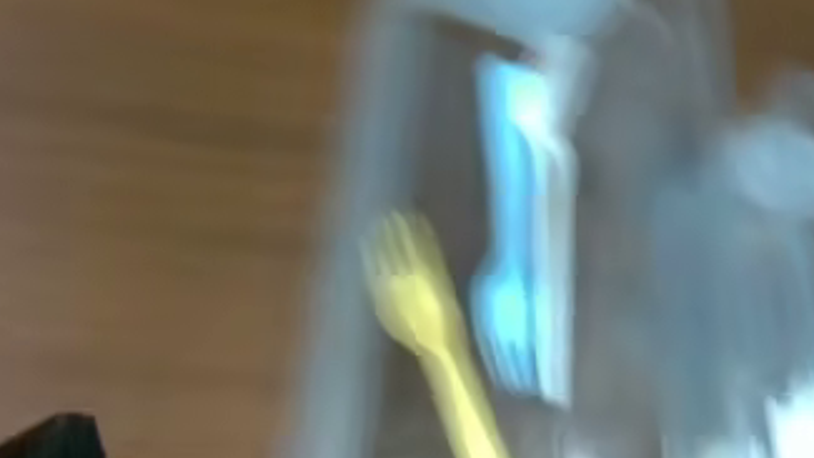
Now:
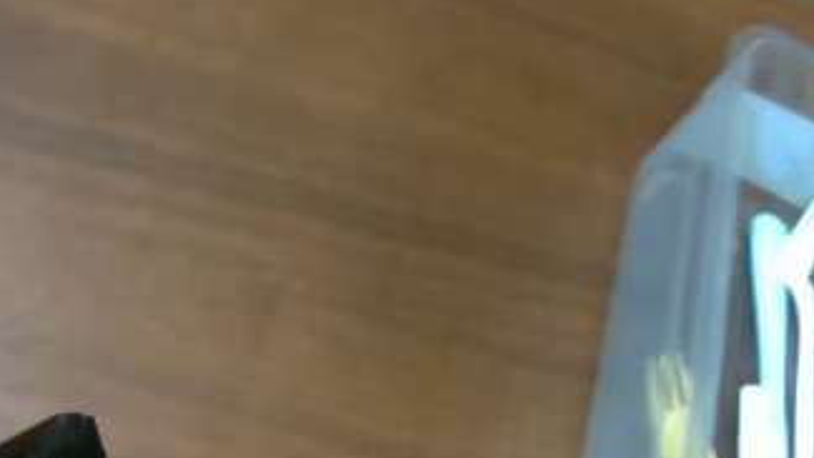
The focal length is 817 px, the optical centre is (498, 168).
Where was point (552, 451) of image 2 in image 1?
[259, 335]
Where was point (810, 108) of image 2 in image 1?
out of view
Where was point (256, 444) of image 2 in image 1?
out of view
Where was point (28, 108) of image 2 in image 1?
out of view
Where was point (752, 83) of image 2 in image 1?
out of view
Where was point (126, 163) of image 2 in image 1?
out of view
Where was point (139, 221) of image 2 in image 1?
out of view
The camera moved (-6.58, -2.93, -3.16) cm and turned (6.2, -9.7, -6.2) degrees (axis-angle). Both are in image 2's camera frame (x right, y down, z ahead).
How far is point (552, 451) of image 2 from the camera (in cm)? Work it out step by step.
Same point in image 1: (259, 335)
Lens distortion: small
Corrected for the turn = (259, 335) rotated by (-6.2, 9.7, 6.2) degrees = (378, 402)
Parallax in x = 378 − 552 = -174 px
Pixels from centre = 378 − 498 = -120 px
Depth = (focal length × move right − pixels from centre × move ahead) ÷ parallax = (817 × (-6.58) − (-120) × (-3.16)) ÷ (-174) = (-5375.86 − 379.2) ÷ (-174) = -5755.06 ÷ (-174) = 33.1 cm
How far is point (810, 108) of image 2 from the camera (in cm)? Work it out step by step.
Same point in image 1: out of view, so can't triangulate
Depth ≈ 36.8 cm
